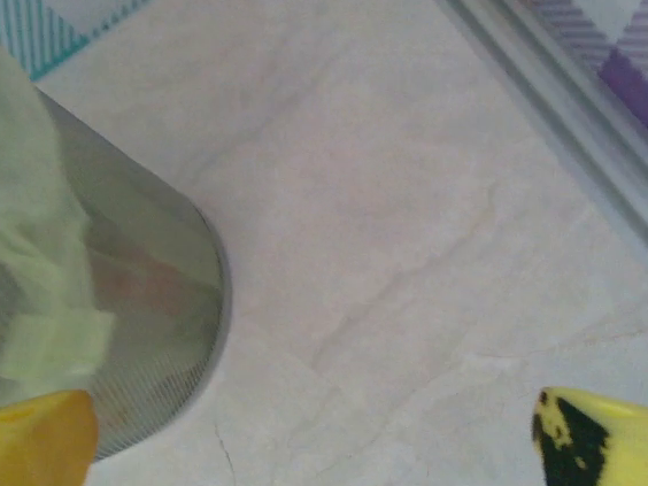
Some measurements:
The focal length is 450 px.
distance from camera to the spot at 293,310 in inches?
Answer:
About 13 inches.
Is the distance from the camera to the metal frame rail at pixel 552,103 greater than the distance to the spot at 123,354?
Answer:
Yes
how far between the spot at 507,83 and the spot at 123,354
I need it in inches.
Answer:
About 12 inches apart.
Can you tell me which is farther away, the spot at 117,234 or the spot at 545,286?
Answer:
Probably the spot at 545,286.
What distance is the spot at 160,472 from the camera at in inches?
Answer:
Depth: 12 inches.
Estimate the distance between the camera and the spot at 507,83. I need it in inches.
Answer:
Somewhere near 13 inches.
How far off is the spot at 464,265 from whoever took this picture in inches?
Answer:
Around 12 inches.
